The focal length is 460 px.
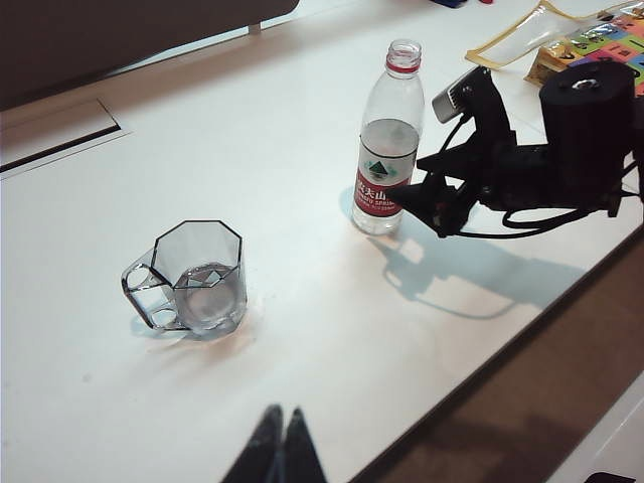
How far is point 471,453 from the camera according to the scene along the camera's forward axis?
1095 mm

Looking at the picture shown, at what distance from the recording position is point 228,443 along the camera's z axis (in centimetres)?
40.4

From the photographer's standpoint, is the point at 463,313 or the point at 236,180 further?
the point at 236,180

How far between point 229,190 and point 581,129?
1.351 feet

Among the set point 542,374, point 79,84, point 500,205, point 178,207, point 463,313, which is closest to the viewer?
point 500,205

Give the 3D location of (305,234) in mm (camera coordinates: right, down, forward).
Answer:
(-31, -10, 559)

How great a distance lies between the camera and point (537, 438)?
44.29 inches

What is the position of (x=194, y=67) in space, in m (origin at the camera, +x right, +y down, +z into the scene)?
(-0.231, -0.298, 0.782)

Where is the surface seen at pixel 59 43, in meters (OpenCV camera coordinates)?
(-0.386, -0.284, 0.653)

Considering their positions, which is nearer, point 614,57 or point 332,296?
point 332,296

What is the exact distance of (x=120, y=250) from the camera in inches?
20.88

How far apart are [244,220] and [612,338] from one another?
1.218m

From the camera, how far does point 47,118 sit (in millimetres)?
675

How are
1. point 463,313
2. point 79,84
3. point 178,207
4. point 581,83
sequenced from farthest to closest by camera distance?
point 79,84 > point 178,207 > point 463,313 > point 581,83

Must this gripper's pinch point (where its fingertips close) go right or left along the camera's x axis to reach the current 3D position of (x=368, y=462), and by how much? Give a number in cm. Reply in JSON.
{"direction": "right", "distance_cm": 4.3}

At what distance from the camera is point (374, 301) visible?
0.503 metres

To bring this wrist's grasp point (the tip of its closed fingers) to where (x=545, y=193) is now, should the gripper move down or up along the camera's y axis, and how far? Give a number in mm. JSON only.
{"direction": "up", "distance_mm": 80}

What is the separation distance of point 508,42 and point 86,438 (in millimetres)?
935

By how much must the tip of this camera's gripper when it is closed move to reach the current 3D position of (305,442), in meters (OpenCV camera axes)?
(-0.013, 0.140, 0.313)

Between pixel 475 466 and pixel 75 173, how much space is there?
40.46 inches

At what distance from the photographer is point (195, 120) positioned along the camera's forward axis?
690 mm

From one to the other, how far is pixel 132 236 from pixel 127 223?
2.3cm

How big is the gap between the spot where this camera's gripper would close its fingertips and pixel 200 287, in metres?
0.305

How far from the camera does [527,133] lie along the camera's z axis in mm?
712

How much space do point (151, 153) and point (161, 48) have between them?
0.229m

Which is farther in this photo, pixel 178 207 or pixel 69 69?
pixel 69 69

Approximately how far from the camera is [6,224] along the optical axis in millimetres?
546
